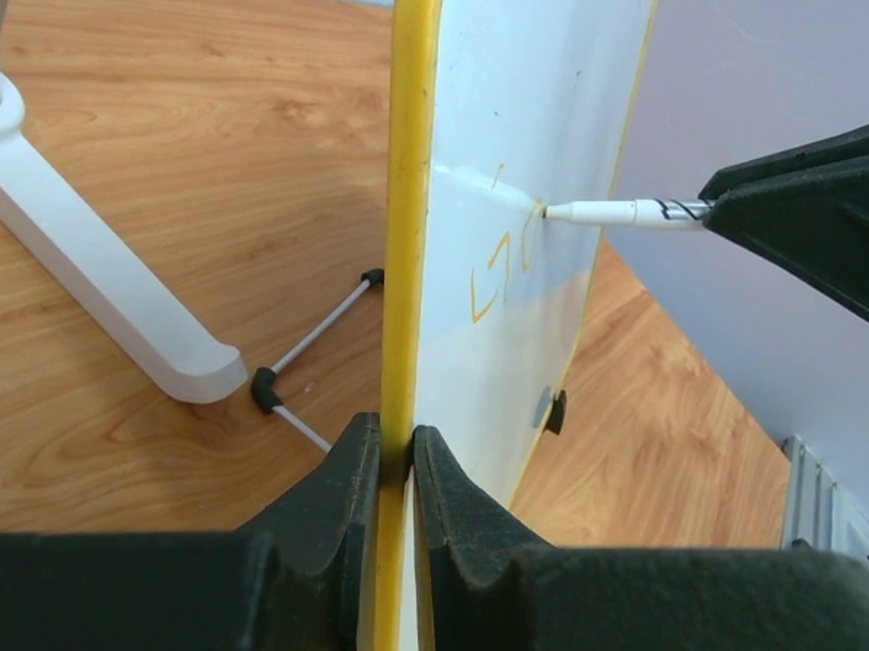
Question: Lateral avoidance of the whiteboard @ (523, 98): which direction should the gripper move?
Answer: left

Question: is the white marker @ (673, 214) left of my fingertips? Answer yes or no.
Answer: No.

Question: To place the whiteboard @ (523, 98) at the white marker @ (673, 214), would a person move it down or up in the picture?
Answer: down

